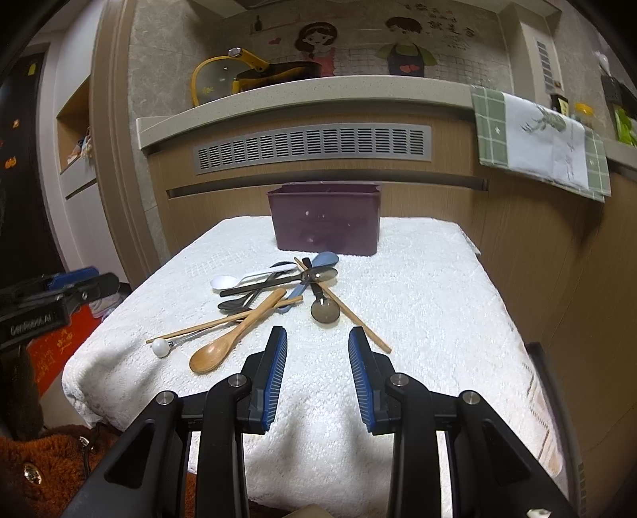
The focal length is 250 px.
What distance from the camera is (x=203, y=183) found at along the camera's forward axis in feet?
1.96

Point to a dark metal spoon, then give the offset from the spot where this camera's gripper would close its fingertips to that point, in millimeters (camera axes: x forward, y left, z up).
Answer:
(325,309), offset (144, -8, -8)

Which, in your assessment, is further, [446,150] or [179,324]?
[446,150]

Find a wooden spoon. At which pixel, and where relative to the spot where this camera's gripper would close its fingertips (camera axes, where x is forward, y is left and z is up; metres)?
(235, 339), offset (0.112, 0.087, -0.037)

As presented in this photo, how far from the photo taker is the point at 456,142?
41.7cm

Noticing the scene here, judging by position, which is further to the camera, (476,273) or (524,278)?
(524,278)

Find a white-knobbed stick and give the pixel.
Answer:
(161, 347)

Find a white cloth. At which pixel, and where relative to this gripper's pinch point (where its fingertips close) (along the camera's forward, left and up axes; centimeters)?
[418,319], offset (13.0, -11.4, -2.0)

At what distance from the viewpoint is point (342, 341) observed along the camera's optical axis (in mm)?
243

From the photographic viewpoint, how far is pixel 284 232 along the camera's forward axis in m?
0.42

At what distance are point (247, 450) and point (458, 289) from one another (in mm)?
308

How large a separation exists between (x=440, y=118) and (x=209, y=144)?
0.56 meters

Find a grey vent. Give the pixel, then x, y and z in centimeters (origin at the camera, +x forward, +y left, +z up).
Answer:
[313, 150], at (49.8, 0.9, 26.6)

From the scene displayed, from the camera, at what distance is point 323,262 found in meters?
0.36

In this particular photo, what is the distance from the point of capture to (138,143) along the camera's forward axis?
0.52 m

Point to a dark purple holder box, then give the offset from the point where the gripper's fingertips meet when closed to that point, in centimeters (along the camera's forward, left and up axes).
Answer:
[325, 217], offset (25.0, -1.1, 11.8)

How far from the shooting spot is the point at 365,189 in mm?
406

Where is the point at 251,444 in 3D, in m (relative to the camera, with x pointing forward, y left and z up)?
(0.150, 0.051, -0.135)

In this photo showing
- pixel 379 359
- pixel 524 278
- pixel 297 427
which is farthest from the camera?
pixel 524 278

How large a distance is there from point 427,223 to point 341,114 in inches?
11.98

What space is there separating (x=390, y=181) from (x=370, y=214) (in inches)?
8.00

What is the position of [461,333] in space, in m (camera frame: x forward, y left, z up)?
(0.229, -0.158, -0.070)

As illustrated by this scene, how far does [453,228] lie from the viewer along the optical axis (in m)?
0.47
